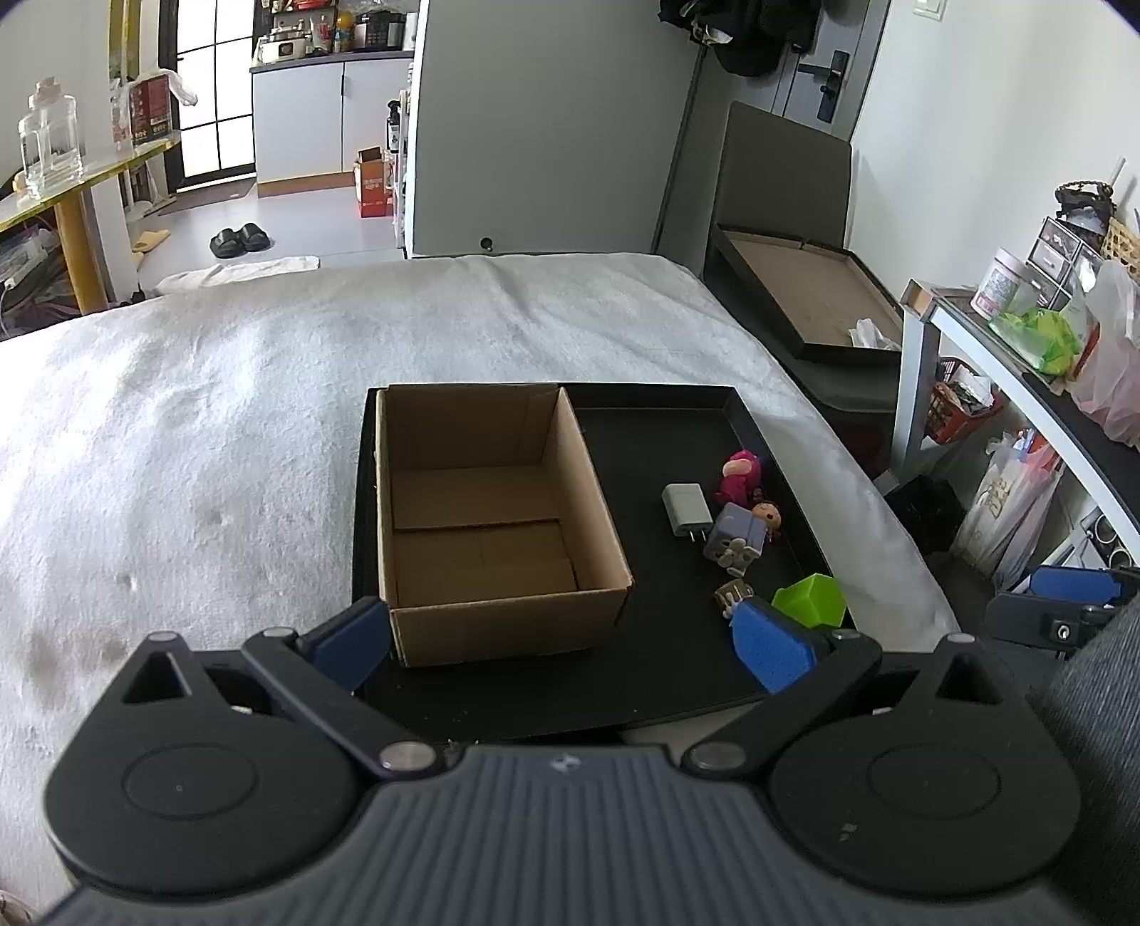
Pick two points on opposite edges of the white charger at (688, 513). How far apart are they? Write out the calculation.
Real size ≈ 4.8 cm
Opposite edges: (678, 483), (695, 534)
Size in pixels = √((695 - 678)² + (534 - 483)²) = 54 px
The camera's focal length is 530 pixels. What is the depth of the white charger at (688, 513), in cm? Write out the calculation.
Depth = focal length × real size / size in pixels = 530 × 4.8 / 54 = 47.1 cm
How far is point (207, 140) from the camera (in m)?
2.030
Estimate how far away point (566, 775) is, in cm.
5.6
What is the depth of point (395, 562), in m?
0.373
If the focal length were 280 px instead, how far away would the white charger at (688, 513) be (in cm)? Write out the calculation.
Depth = focal length × real size / size in pixels = 280 × 4.8 / 54 = 24.9 cm
